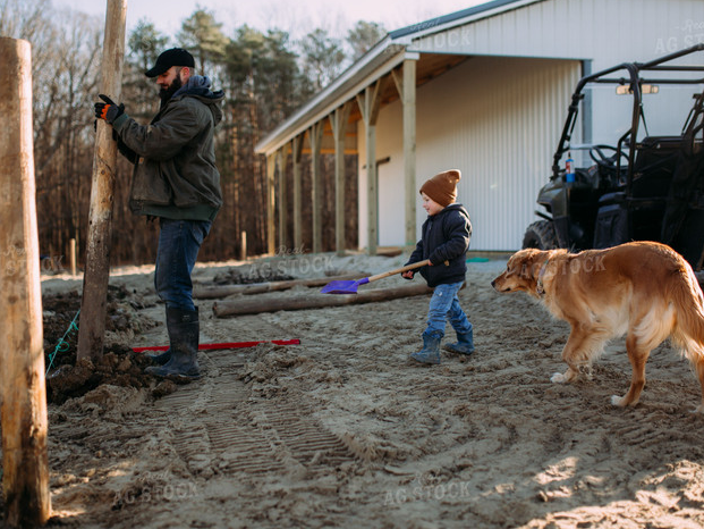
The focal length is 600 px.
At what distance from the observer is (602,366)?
484 cm

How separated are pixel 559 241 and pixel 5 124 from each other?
7.21 m

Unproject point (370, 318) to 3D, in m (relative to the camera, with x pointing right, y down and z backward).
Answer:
(0.22, 0.67, -7.46)

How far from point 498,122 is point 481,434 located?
455 inches

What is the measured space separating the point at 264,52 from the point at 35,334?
31322mm

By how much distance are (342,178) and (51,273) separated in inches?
331

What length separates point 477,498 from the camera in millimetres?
2631

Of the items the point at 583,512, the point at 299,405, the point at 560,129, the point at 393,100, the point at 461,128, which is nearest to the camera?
the point at 583,512

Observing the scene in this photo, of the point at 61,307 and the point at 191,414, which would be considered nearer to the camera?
the point at 191,414

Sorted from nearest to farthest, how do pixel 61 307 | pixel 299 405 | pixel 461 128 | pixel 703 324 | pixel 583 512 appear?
1. pixel 583 512
2. pixel 703 324
3. pixel 299 405
4. pixel 61 307
5. pixel 461 128

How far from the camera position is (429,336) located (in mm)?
5155

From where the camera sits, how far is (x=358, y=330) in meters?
6.78

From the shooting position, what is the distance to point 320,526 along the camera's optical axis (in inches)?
95.2

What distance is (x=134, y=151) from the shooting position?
445 centimetres

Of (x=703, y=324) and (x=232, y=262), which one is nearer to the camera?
(x=703, y=324)

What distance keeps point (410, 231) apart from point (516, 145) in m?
3.95

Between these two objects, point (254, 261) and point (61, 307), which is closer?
point (61, 307)

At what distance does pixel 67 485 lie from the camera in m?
2.82

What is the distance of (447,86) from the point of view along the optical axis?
15.8 m

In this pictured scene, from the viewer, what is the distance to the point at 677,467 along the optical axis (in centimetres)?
291

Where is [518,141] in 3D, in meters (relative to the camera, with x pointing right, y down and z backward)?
(3.64, -2.69, -13.23)

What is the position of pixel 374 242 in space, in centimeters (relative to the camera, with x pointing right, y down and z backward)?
(51, -50, -1370)

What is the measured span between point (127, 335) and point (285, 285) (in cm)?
387
